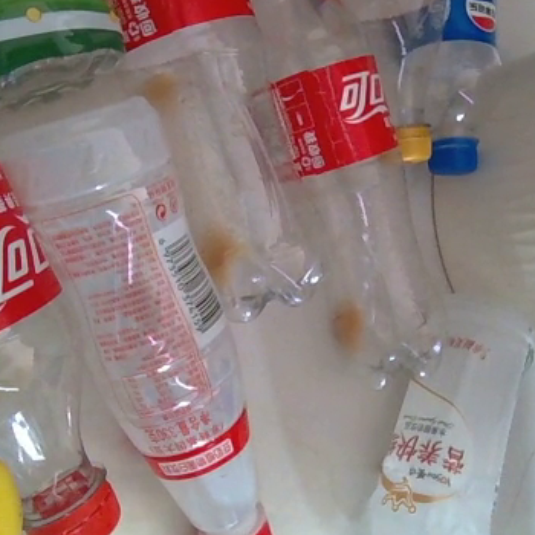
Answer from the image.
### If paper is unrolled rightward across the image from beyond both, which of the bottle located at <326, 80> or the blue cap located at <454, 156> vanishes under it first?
the bottle

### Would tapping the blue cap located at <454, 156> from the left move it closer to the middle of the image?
no

